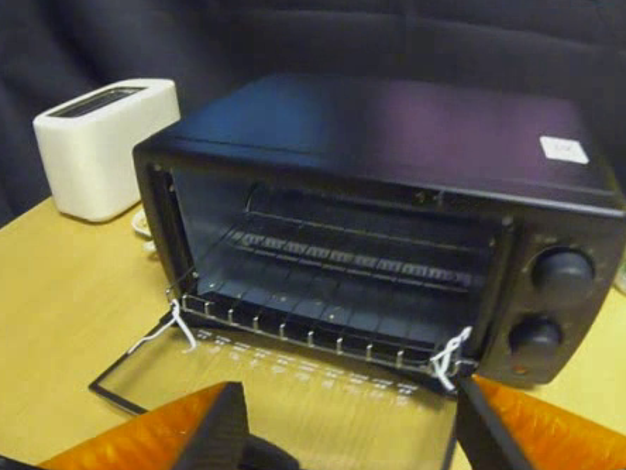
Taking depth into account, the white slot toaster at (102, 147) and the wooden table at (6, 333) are 29.1cm apart.
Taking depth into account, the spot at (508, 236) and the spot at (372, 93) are 22.0cm apart.
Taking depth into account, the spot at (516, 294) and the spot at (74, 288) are 46.1cm apart.
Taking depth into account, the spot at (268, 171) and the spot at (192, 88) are 61.4cm apart.
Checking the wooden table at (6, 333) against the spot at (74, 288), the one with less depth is the wooden table at (6, 333).
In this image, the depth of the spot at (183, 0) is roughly 69.5cm.
